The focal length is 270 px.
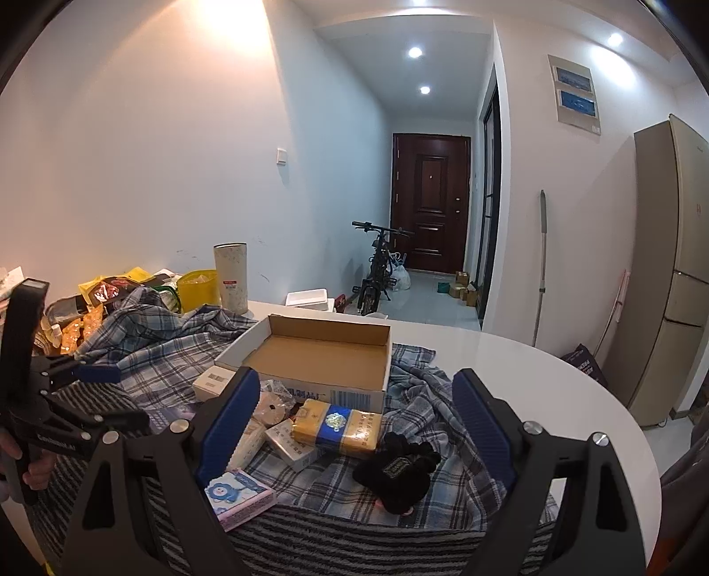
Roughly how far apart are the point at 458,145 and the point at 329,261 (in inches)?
116.64

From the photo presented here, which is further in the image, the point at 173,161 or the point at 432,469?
the point at 173,161

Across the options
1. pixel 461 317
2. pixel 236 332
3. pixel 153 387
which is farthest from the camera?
pixel 461 317

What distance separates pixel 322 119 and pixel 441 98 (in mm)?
2002

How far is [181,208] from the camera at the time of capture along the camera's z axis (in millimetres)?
853

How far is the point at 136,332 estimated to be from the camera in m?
0.398

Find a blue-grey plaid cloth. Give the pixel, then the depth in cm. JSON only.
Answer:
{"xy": [177, 355], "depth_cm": 42.7}

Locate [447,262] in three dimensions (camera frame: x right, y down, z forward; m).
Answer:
(1.484, -0.523, 4.089)

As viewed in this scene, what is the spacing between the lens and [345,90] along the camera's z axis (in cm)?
195.0

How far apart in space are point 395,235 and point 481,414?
4206 millimetres

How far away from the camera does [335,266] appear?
2.406 m

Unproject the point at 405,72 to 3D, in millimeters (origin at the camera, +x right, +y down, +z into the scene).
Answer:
(533, -2302, 2061)

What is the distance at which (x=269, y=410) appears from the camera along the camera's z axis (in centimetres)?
27.9

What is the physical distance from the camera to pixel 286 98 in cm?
126.5

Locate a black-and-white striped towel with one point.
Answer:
[355,545]

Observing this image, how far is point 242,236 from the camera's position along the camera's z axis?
4.026ft

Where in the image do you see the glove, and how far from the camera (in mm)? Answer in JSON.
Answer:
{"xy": [399, 465], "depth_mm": 207}

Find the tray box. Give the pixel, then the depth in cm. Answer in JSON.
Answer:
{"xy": [319, 355], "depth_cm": 45.7}

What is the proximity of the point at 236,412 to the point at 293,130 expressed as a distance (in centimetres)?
174.0

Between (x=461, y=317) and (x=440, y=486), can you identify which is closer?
(x=440, y=486)

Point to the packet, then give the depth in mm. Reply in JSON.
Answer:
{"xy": [341, 428], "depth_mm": 253}

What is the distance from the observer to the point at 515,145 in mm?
1145
